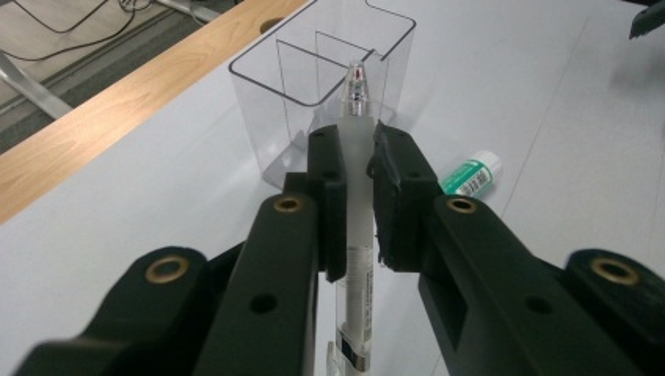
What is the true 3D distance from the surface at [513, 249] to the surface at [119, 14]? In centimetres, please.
202.5 centimetres

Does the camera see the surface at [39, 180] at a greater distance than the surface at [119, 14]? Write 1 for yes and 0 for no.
0

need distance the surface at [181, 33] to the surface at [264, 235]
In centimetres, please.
172.3 centimetres

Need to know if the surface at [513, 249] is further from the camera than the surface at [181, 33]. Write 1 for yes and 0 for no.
0

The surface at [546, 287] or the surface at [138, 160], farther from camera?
the surface at [138, 160]

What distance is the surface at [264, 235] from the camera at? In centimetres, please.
7.0 centimetres

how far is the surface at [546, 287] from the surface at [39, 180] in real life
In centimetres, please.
37.1 centimetres

